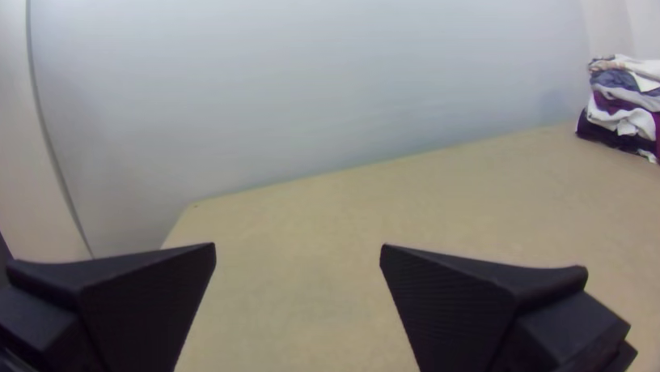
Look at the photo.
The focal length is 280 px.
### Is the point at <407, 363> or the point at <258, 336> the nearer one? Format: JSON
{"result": "point at <407, 363>"}

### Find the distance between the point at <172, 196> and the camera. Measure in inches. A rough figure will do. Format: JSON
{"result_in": 22}

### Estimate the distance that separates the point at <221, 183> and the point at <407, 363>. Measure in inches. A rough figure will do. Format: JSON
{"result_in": 20}

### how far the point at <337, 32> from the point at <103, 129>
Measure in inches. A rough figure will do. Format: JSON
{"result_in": 22}

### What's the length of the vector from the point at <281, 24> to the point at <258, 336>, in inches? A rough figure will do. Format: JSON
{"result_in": 20}

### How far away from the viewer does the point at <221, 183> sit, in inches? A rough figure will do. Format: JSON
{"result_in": 22}

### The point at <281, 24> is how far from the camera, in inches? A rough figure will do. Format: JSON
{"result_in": 19}

